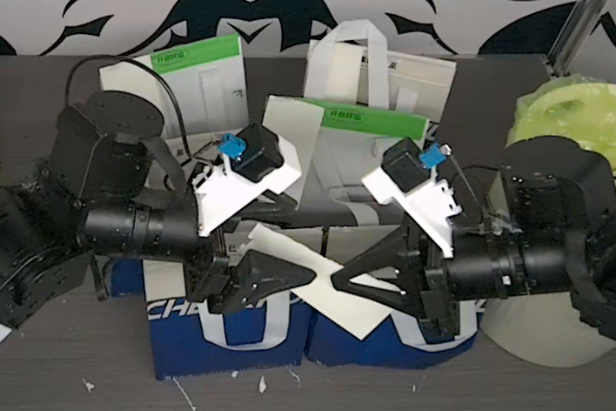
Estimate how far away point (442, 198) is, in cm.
52.4
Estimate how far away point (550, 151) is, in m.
0.472
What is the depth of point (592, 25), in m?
1.197
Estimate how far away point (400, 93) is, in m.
0.897
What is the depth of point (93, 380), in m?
0.862
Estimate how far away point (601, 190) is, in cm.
45.1
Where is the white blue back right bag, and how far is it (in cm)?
(349, 62), 89.4 cm
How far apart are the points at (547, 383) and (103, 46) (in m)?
0.906
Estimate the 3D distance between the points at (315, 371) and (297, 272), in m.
0.408
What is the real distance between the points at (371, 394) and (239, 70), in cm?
46.3
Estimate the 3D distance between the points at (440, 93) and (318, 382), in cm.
41.2
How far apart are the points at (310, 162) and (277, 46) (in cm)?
46.8
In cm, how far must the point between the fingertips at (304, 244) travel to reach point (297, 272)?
4.9
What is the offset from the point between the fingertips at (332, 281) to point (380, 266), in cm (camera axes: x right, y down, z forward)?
3.4, -2.0, -3.5
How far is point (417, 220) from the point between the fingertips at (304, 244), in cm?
10.1
